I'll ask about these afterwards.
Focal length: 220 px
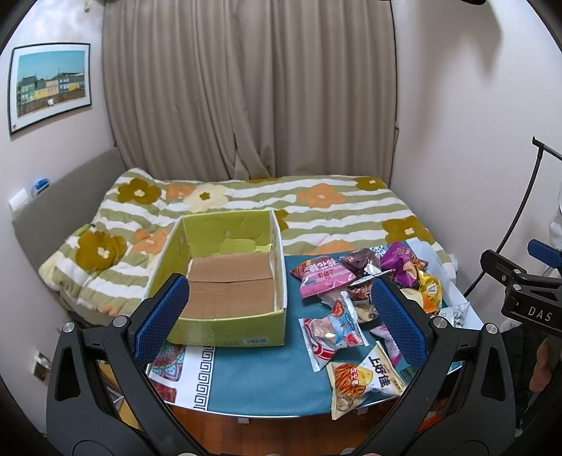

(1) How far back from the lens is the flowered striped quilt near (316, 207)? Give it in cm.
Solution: 110.2
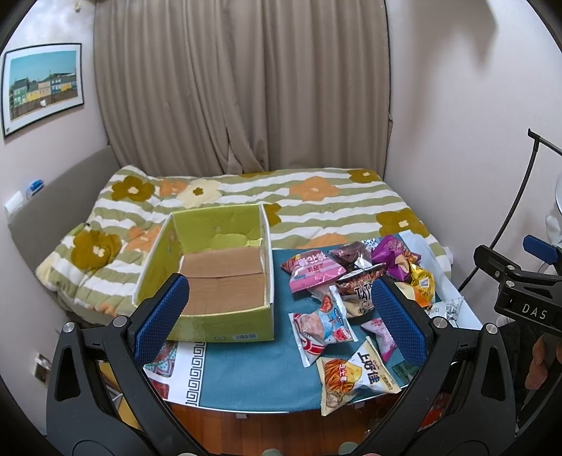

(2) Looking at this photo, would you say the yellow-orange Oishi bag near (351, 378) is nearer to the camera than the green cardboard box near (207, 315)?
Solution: yes
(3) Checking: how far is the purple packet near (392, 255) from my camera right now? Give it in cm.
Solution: 42.0
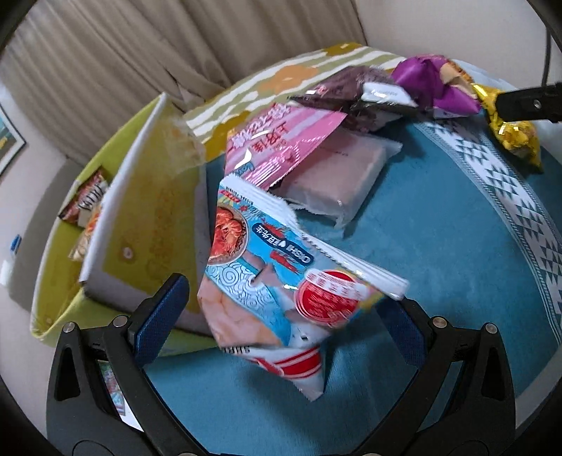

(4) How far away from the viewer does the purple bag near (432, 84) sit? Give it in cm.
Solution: 13.9
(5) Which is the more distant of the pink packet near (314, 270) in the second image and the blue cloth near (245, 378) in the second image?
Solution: pink packet
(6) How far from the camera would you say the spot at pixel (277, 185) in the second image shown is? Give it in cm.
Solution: 123.0
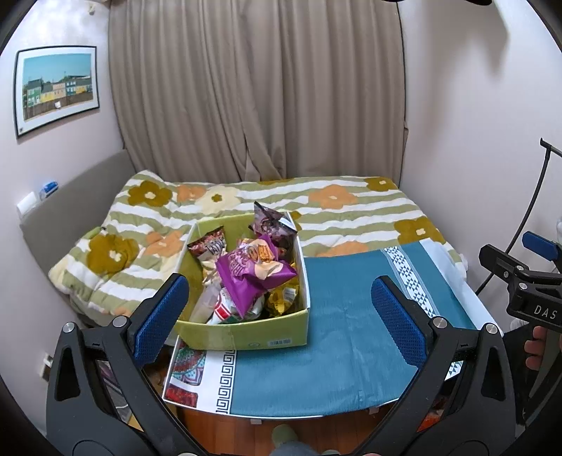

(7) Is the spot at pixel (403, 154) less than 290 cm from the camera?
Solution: yes
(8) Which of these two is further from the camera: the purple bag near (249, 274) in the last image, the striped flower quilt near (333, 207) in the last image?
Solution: striped flower quilt
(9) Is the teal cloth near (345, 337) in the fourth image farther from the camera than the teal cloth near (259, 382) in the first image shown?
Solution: yes
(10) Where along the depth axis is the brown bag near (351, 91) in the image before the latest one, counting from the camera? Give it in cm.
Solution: 14.7
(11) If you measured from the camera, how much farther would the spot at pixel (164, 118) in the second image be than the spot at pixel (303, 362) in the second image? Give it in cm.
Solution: 88.2
